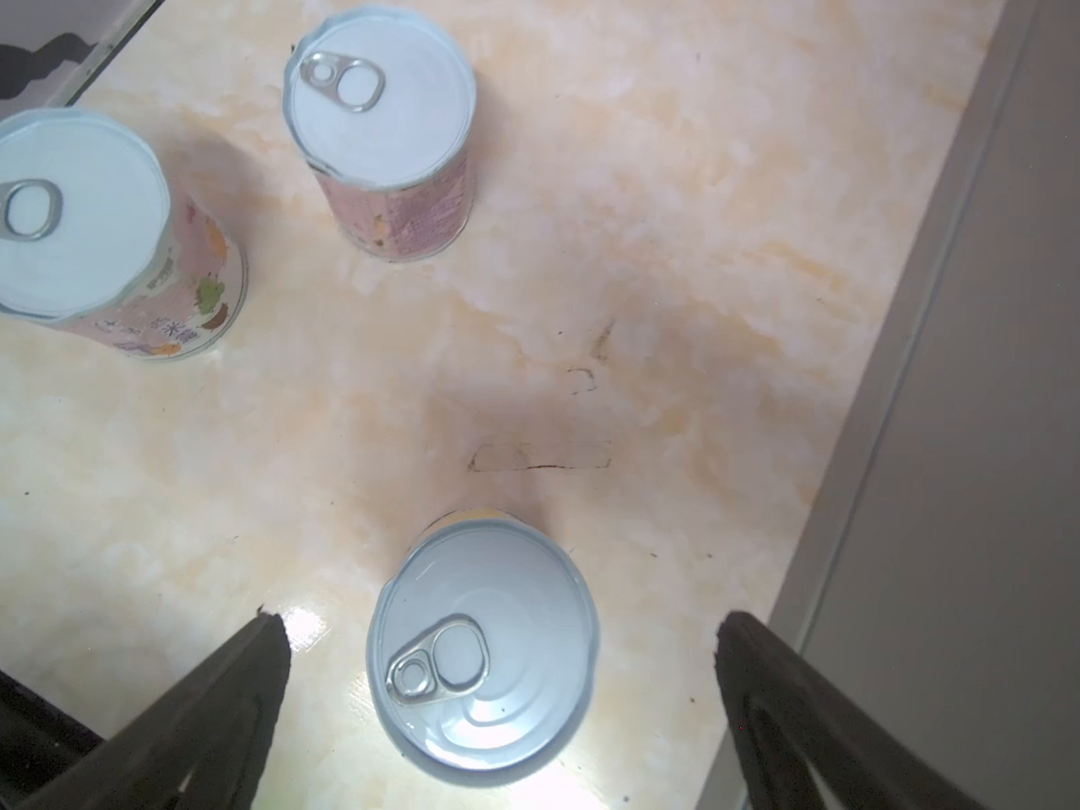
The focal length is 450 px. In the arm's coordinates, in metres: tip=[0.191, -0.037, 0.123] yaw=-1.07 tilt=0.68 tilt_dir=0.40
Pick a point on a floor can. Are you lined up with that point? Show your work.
Floor can: at (484, 652)
Where the gripper would land, going straight down: (478, 588)
Error right in the picture: about 0.002 m
Error up in the picture: about -0.018 m
Picture right, in the arm's axes = (cos(yaw), sin(yaw)) = (cos(-1.07), sin(-1.07)) = (0.480, -0.877)
Picture up, in the arm's axes = (-sin(yaw), cos(yaw)) = (0.877, 0.480)
Move = error right * picture right + error up * picture up = 0.002 * (0.480, -0.877) + (-0.018) * (0.877, 0.480) = (-0.015, -0.010) m
New position = tip + move = (0.191, -0.037) + (-0.015, -0.010) = (0.176, -0.047) m
Distance to move = sqrt((-0.015)^2 + (-0.010)^2) = 0.018 m
Lined up (within 0.02 m)? 0.018 < 0.02, so yes
